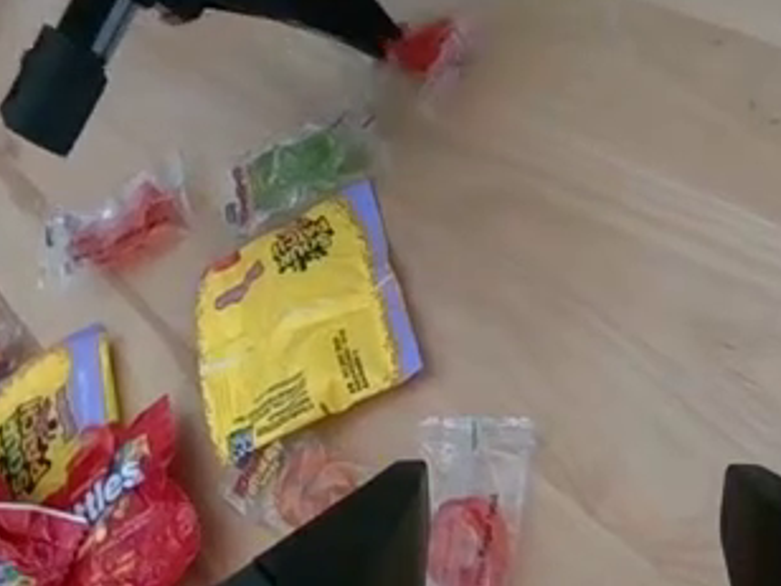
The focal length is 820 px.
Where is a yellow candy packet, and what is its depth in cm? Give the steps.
Location: (310, 346)
Edges: (201, 370), (395, 275)
Apparent span = √((395 − 201)² + (370 − 275)²) = 216 px
Actual span ≈ 7.6 cm
Depth = focal length × actual span / apparent span = 820 × 7.6 / 216 = 28.9 cm
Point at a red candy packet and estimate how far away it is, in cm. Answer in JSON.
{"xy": [140, 544], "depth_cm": 27.1}
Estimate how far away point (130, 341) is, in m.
0.327
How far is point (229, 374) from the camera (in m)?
0.278
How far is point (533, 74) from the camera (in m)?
0.277
